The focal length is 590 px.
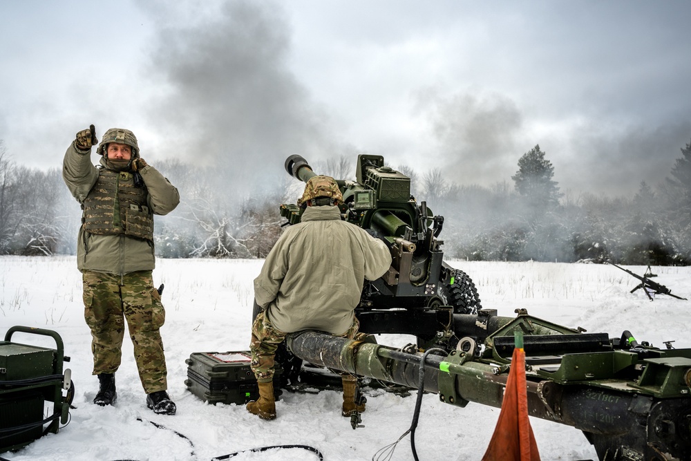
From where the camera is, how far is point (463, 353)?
9.12 feet

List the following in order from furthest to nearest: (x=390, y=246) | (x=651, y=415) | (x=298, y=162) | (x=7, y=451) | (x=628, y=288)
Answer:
1. (x=628, y=288)
2. (x=298, y=162)
3. (x=390, y=246)
4. (x=7, y=451)
5. (x=651, y=415)

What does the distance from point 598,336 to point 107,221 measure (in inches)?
133

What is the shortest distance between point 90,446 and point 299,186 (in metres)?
17.0

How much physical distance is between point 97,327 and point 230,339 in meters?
3.10

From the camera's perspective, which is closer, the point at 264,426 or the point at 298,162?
the point at 264,426

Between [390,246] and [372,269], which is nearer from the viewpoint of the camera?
[372,269]

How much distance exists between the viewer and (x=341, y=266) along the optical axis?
4.17 meters

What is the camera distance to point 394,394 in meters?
4.92

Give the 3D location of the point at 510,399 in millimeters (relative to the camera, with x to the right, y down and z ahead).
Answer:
(612, 624, 2180)

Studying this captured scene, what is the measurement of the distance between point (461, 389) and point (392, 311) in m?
3.05

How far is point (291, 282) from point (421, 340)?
2300 mm

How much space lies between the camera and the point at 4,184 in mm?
20359

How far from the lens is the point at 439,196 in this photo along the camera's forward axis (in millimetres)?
26281

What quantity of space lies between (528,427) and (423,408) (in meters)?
2.43

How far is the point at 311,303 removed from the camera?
413cm

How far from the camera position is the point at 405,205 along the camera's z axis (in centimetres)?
595

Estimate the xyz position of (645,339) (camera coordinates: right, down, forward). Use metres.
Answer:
(3.43, 1.25, 6.74)

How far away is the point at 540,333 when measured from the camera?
12.7 feet

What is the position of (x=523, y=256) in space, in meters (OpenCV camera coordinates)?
(7.28, 1.07, 24.11)

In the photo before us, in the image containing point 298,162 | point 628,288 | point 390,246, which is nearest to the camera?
point 390,246

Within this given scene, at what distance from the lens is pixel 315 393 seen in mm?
4945

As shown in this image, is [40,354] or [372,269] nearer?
[40,354]
